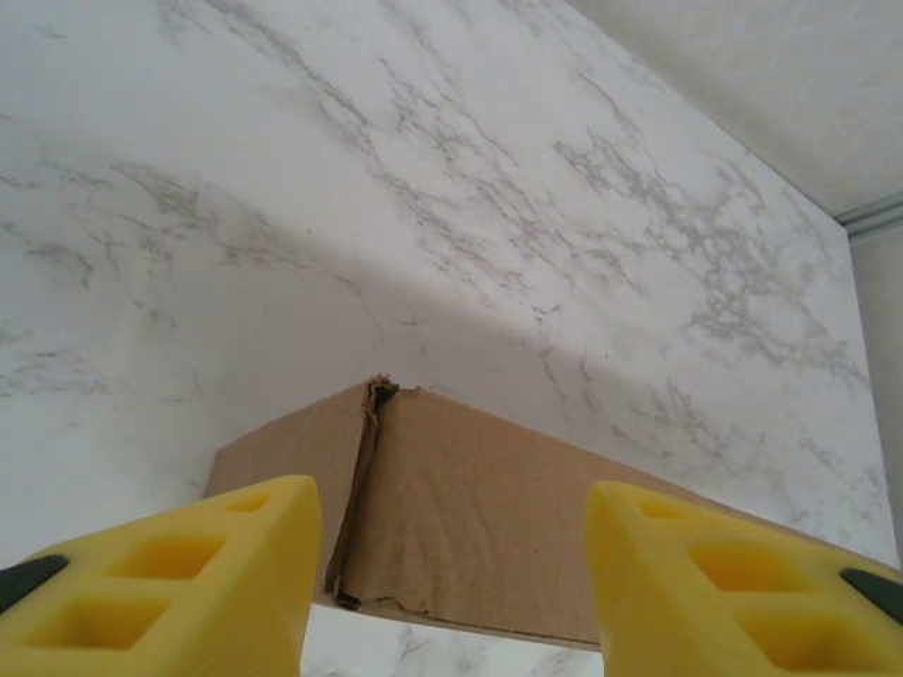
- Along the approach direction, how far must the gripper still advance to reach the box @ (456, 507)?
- That'd be 28mm.
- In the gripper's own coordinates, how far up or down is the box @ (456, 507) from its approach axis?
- It's 29mm down.
